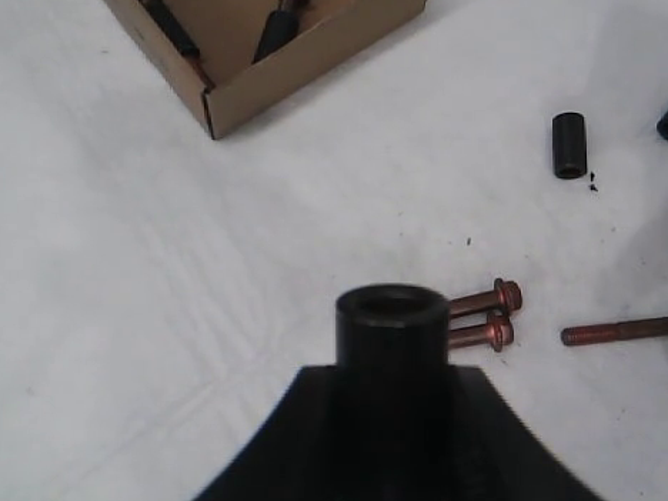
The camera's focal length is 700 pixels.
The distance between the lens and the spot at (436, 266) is 35.3 cm.
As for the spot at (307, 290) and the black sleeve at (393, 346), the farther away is the spot at (307, 290).
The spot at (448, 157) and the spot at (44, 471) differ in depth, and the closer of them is the spot at (44, 471).
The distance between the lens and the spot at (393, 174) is 36.7 cm.
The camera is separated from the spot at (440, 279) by 35.1 cm.
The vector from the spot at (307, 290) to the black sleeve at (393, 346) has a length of 24.4 cm.
